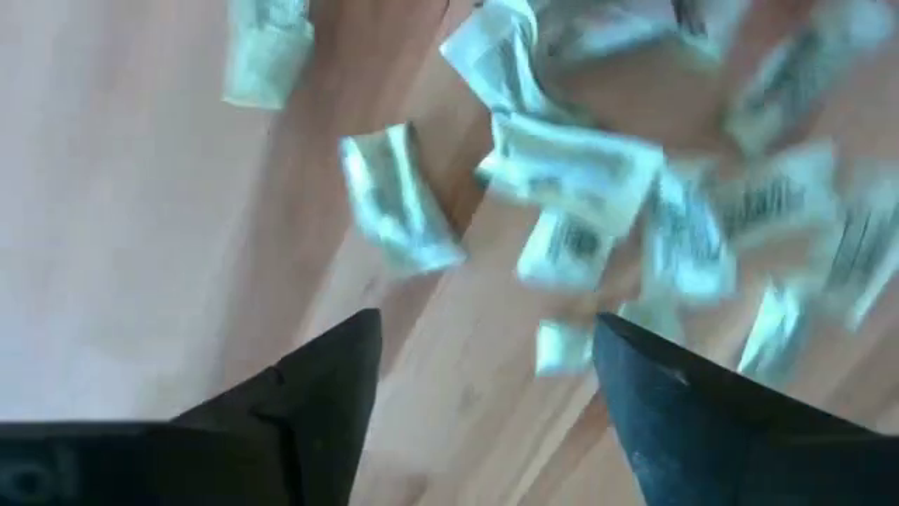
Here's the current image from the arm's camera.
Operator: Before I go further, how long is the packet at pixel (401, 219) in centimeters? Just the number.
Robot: 6.0
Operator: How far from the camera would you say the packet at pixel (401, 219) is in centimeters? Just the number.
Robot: 18.5
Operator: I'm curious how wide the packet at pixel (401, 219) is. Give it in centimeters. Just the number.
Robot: 3.3
